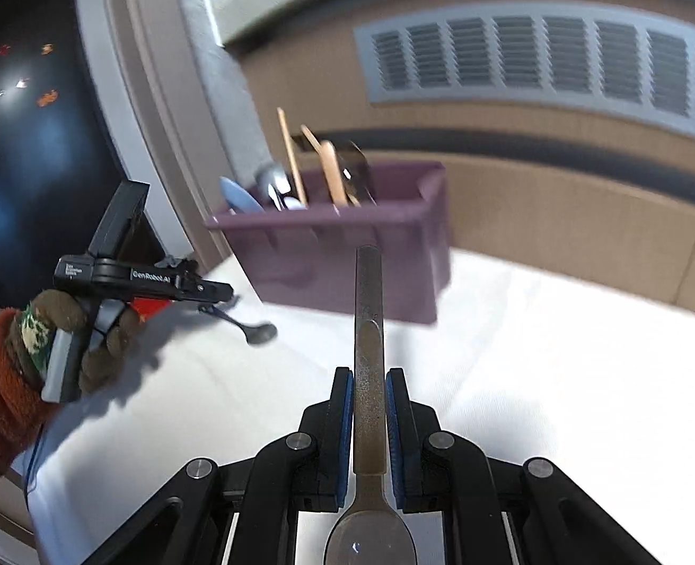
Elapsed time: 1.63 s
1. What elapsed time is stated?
The stated elapsed time is 1.63 s.
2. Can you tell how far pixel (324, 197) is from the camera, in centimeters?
~28.8 centimeters
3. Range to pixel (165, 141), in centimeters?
~35.3 centimeters
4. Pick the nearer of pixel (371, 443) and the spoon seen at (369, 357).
pixel (371, 443)
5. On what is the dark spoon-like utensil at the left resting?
It is resting on the white surface.
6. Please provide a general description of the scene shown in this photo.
A purple container filled with utensils stands on a white surface, with a brown wall and a slatted vent behind it. Black gripper jaws in the foreground hold a long-handled utensil upright. On the left, a gloved hand holds another black gripper device near a dark spoon-like utensil lying on the surface.
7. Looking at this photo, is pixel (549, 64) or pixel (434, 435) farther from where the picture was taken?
pixel (549, 64)
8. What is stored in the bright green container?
The container is purple; it holds utensils.
